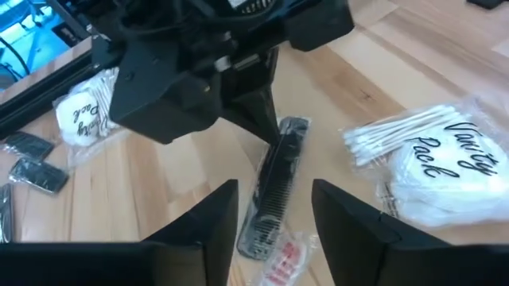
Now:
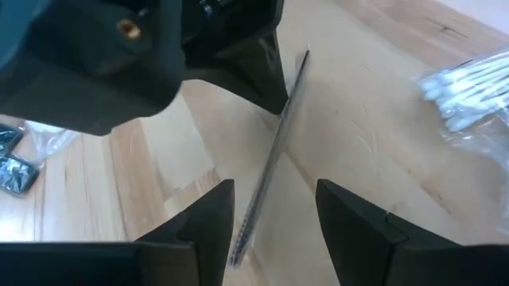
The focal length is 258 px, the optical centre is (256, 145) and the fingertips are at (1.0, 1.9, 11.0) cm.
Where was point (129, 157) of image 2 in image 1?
[143, 170]
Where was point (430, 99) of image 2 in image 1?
[347, 145]
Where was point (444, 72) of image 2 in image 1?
[357, 128]
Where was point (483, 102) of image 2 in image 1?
[375, 149]
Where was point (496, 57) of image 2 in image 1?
[389, 120]
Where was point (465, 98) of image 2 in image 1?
[365, 145]
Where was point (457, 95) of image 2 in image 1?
[361, 143]
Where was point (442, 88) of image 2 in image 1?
[354, 138]
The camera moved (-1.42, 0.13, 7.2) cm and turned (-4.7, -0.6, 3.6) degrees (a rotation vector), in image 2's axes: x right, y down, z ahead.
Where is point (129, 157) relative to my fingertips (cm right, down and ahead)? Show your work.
In image 1: (143, 170)
Lens distortion: small
With the camera's turn undone = (143, 170) rotated by (4.7, 0.6, -3.6) degrees = (148, 156)
Parallax in x = 148 − 129 = 19 px
Pixels from centre = 148 − 256 = -108 px
Depth = (focal length × move right − pixels from centre × move ahead) ÷ parallax = (258 × (-1.42) − (-108) × 7.2) ÷ 19 = (-366.36 − (-777.6)) ÷ 19 = 411.24 ÷ 19 = 21.6 cm
Right of the camera = (x − centre x) × depth ÷ focal length = (129 − 256) × 21.6 ÷ 258 = -10.6 cm
Down from the camera = (y − centre y) × depth ÷ focal length = (157 − 145) × 21.6 ÷ 258 = 1.0 cm
Offset = (right, down, depth) − fingertips = (-10.6, 1.0, 21.6) − (1.0, 1.9, 11.0) = (-11.6, -0.9, 10.6) cm
Between the fingers? no
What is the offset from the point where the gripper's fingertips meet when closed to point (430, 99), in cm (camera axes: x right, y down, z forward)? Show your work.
In image 1: (347, 145)
Lens distortion: small
With the camera's turn undone = (347, 145) rotated by (4.7, 0.6, -3.6) degrees = (350, 118)
Parallax in x = 350 − 430 = -80 px
Pixels from centre = 350 − 256 = 94 px
Depth = (focal length × move right − pixels from centre × move ahead) ÷ parallax = (258 × (-1.42) − 94 × 7.2) ÷ (-80) = (-366.36 − 676.8) ÷ (-80) = -1043.16 ÷ (-80) = 13.0 cm
Right of the camera = (x − centre x) × depth ÷ focal length = (430 − 256) × 13.0 ÷ 258 = 8.8 cm
Down from the camera = (y − centre y) × depth ÷ focal length = (99 − 145) × 13.0 ÷ 258 = -2.3 cm
Offset = (right, down, depth) − fingertips = (8.8, -2.3, 13.0) − (1.0, 1.9, 11.0) = (7.8, -4.2, 2.0) cm
Between the fingers? no
